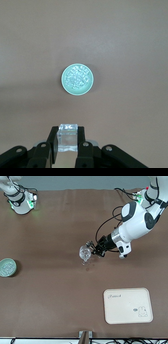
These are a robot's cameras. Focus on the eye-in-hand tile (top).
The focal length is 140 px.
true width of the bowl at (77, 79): 0.136 meters
